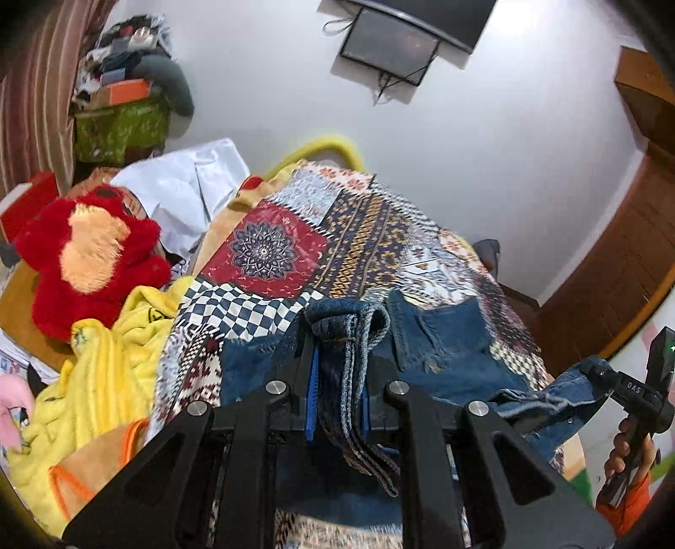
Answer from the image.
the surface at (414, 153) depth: 123.8 cm.
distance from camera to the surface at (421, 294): 42.8 cm.
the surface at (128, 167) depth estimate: 48.1 cm.
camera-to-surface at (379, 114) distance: 111.8 cm.
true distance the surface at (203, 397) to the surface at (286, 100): 132.1 cm.
